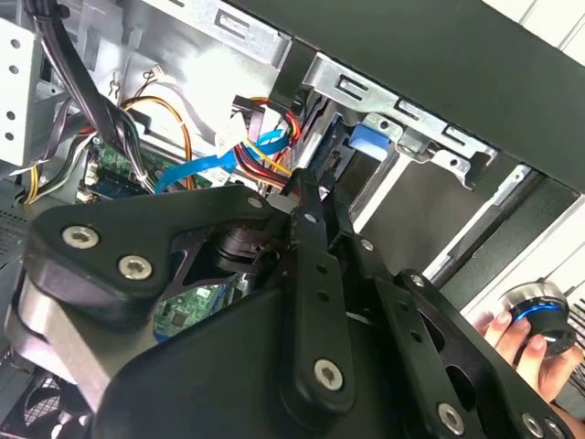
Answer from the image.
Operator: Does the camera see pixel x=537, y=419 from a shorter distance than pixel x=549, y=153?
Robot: Yes.
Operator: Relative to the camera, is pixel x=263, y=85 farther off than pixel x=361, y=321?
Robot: Yes.
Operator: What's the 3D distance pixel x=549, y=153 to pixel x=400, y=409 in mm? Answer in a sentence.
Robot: A string stretched from pixel x=549, y=153 to pixel x=400, y=409 would measure 121 millimeters.
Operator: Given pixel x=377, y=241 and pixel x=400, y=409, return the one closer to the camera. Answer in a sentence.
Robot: Measured from the camera, the closer of pixel x=377, y=241 and pixel x=400, y=409 is pixel x=400, y=409.
